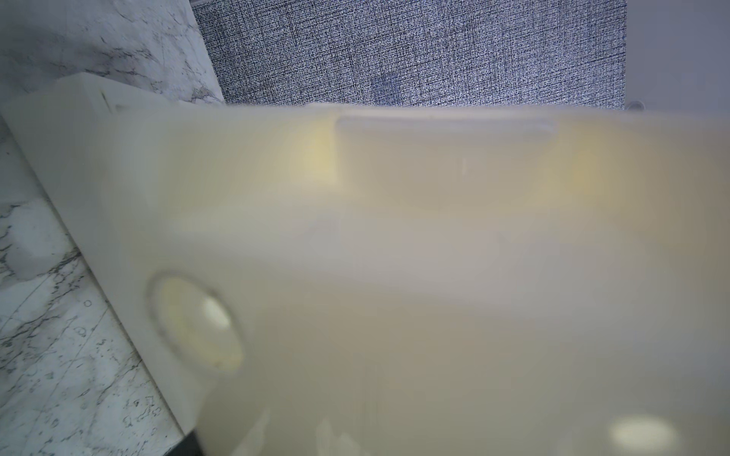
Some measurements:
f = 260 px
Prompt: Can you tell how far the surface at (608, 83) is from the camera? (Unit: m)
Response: ~0.601 m.

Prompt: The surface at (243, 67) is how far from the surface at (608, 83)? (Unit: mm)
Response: ~848 mm.

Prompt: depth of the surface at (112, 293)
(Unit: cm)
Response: ~23.4 cm.

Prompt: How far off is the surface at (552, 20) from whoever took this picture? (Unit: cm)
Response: ~55.9 cm.

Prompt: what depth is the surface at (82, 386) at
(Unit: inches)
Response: ~8.1 in.

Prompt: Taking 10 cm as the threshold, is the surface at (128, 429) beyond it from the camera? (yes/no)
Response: Yes.

